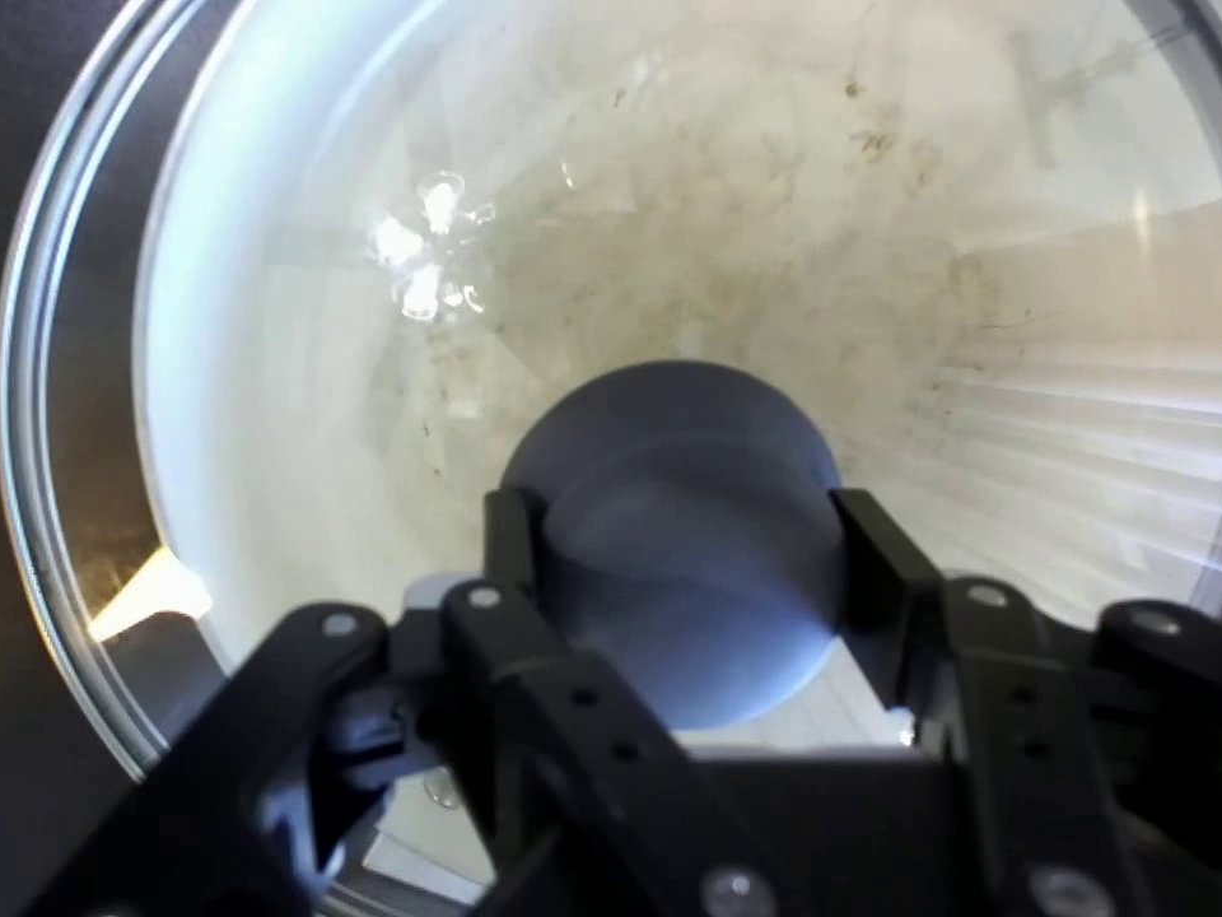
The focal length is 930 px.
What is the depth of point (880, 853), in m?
0.08
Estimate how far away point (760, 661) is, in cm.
15.1
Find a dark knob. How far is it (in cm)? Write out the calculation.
Position in the image: (691, 637)
Endpoints: (639, 365), (739, 722)
Size in pixels = sqrt((739 - 639)^2 + (722 - 365)^2) = 371 px
Physical size ≈ 6.6 cm
Distance from the camera = focal length * physical size / size in pixels = 930 * 6.6 / 371 = 16.5 cm
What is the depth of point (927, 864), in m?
0.08
